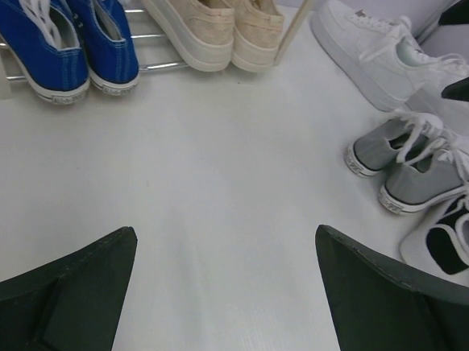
**If I crop a thin strip at a time from the right side, which of the black-and-white sneaker located at (439,249) or the beige sneaker located at (197,27) stays in the picture longer?**
the beige sneaker

**Where should a robot be, left or right of the black-and-white sneaker located at (439,249), to push it away from the side edge of the picture it's nearest?**
right

